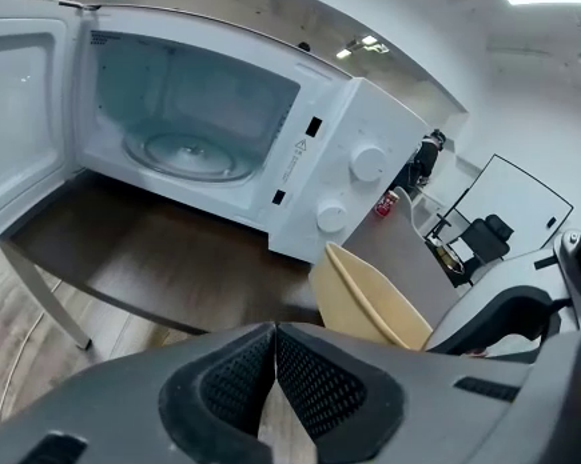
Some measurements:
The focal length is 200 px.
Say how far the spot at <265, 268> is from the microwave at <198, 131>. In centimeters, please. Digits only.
35.2

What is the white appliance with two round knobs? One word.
Microwave

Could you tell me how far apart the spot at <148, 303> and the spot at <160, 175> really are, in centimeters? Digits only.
17.8

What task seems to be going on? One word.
Microwaving

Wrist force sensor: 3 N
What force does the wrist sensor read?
The wrist force sensor reads 3 N.

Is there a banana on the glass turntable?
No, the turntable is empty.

